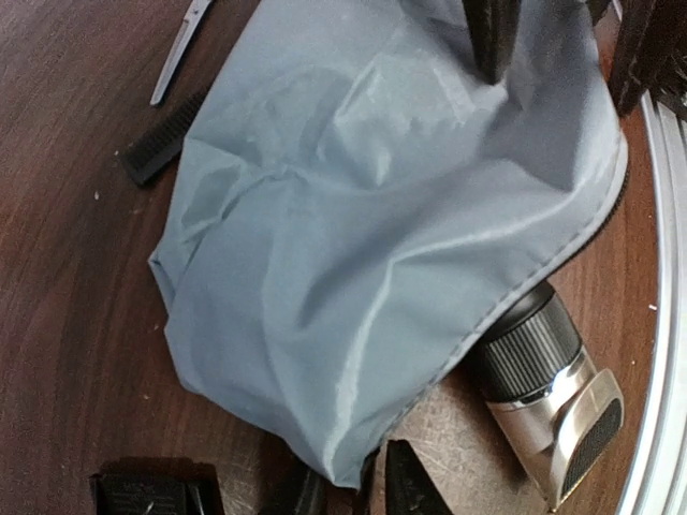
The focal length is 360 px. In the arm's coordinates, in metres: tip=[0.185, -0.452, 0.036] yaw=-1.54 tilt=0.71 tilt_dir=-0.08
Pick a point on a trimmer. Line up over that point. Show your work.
Trimmer: at (547, 391)
Where the gripper would land: (357, 455)
Gap right in the image ≈ 0.058 m
Gap up in the image ≈ 0.015 m
Image right, in the arm's axes = (cos(yaw), sin(yaw)) = (cos(-1.54), sin(-1.54)) = (0.031, -1.000)
Image up, in the arm's axes = (-sin(yaw), cos(yaw)) = (1.000, 0.031)
Move = gap right × image right + gap up × image up = 0.058 × (0.031, -1.000) + 0.015 × (1.000, 0.031) = (0.017, -0.058) m
Target = tip + move = (0.185, -0.452) + (0.017, -0.058) = (0.202, -0.510) m
Length of the move = √(0.017² + (-0.058)²) = 0.060 m
Already lined up (within 0.02 m)? 0.060 ≥ 0.02, so no
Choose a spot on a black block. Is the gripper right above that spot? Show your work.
Black block: at (145, 491)
Where the gripper would land: (357, 455)
Gap right in the image ≈ -0.073 m
Gap up in the image ≈ -0.024 m
Image right, in the arm's axes = (cos(yaw), sin(yaw)) = (cos(-1.54), sin(-1.54)) = (0.031, -1.000)
Image up, in the arm's axes = (-sin(yaw), cos(yaw)) = (1.000, 0.031)
Move = gap right × image right + gap up × image up = -0.073 × (0.031, -1.000) + (-0.024) × (1.000, 0.031) = (-0.026, 0.072) m
Target = tip + move = (0.185, -0.452) + (-0.026, 0.072) = (0.159, -0.380) m
Length of the move = √((-0.026)² + 0.072²) = 0.077 m
Lined up (within 0.02 m)? 0.077 ≥ 0.02, so no
